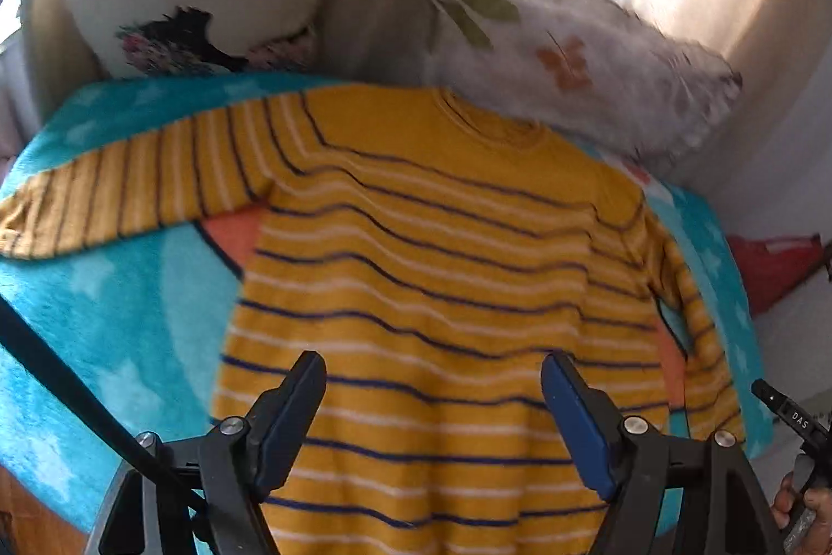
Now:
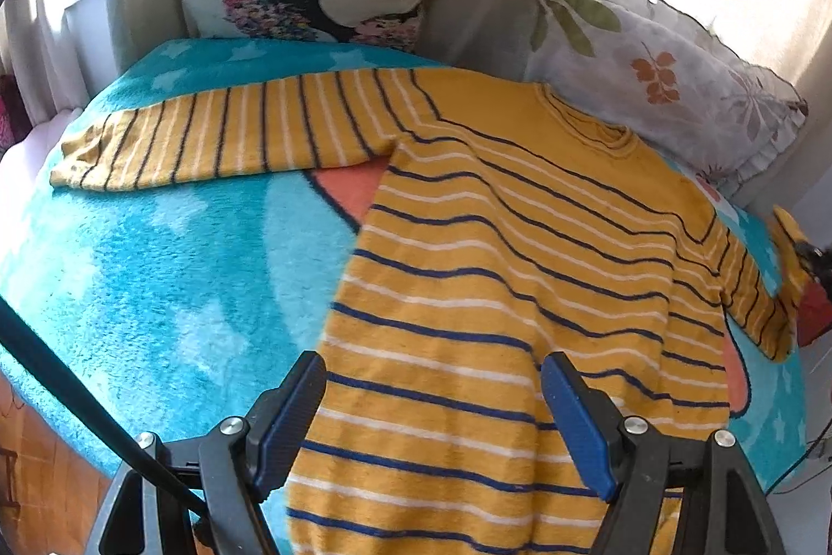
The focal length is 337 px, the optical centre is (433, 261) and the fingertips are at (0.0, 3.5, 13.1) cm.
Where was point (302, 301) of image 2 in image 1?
[198, 355]
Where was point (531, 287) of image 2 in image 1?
[418, 318]
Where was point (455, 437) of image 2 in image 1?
[346, 476]
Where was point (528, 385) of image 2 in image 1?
[413, 425]
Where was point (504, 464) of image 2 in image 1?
[394, 501]
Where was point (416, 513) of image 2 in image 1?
[323, 546]
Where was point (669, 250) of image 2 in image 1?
[582, 249]
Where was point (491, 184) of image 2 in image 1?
[372, 211]
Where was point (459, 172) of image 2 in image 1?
[336, 204]
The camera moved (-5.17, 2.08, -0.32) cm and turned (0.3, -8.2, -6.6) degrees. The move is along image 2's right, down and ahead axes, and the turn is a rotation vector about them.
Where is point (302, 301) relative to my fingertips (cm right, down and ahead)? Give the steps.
Same point in image 1: (198, 355)
Lens distortion: too large to triangulate
Depth by eye ≈ 20.0 cm
Right of the camera ≈ -8.3 cm
Down from the camera ≈ 2.5 cm
From the fingertips = (right, down, depth) - fingertips = (-8.3, 2.5, 20.0) - (0.0, 3.5, 13.1) = (-8.3, -1.0, 6.9) cm
Between the fingers? no
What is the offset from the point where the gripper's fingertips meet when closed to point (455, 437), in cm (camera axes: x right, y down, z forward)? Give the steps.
Same point in image 1: (346, 476)
Lens distortion: too large to triangulate
Depth by eye ≈ 16.6 cm
Right of the camera ≈ 1.2 cm
Down from the camera ≈ 9.6 cm
From the fingertips = (right, down, depth) - fingertips = (1.2, 9.6, 16.6) - (0.0, 3.5, 13.1) = (1.2, 6.1, 3.5) cm
Between the fingers? no
